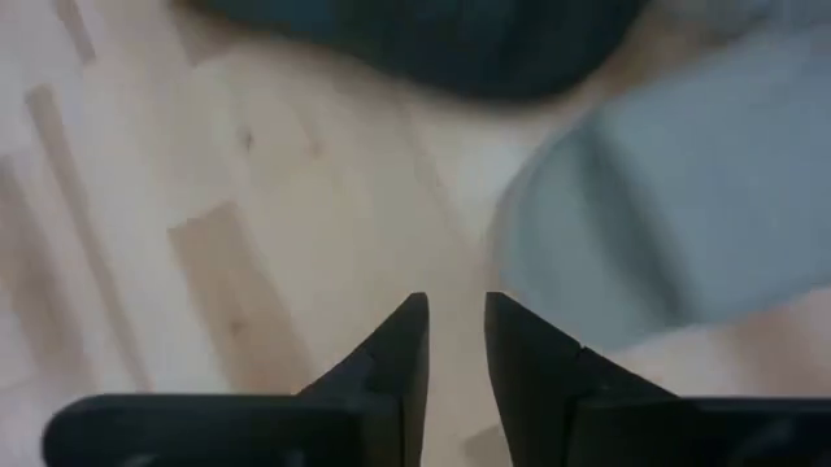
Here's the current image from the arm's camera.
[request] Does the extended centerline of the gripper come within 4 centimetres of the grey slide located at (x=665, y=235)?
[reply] no
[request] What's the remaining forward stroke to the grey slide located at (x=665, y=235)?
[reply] 48 millimetres
